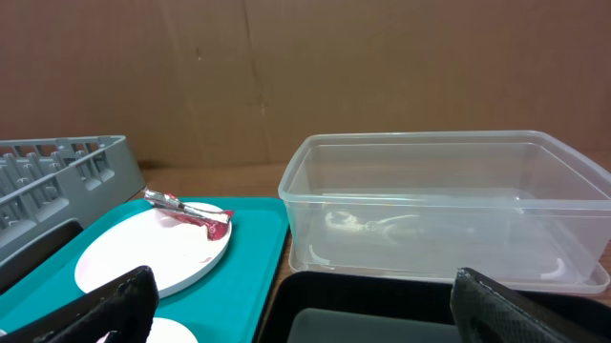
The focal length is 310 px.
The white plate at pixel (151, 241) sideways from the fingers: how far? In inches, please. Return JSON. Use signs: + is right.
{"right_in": -8.4}
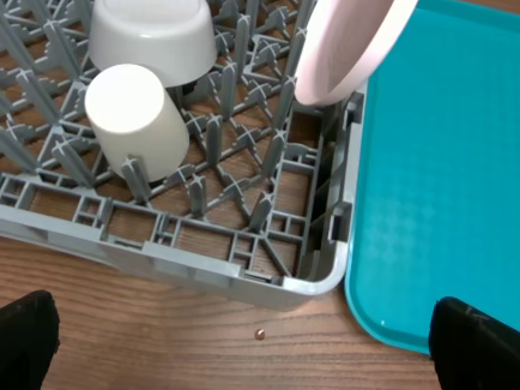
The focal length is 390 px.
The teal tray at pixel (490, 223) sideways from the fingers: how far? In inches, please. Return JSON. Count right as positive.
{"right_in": 9.7}
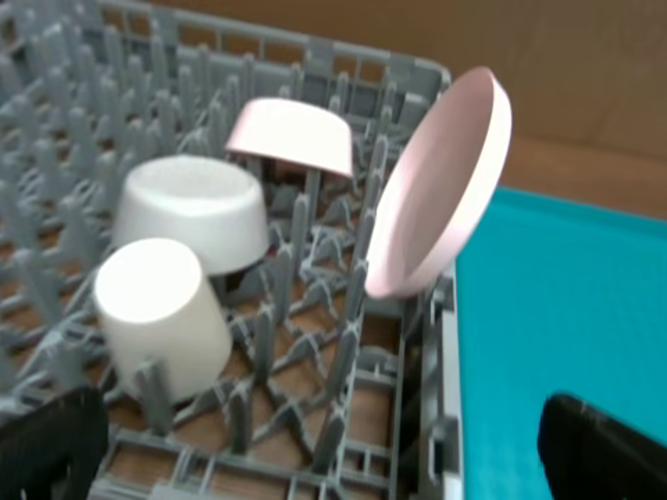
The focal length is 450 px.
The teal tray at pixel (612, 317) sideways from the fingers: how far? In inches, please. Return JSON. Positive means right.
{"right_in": 10.6}
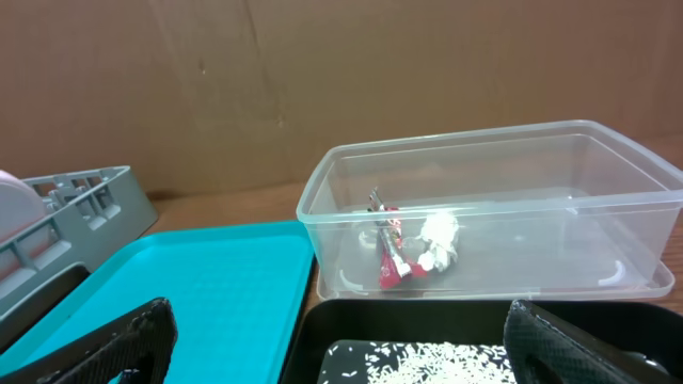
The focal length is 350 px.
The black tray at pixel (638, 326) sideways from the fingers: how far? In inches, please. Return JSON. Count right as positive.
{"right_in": 8.5}
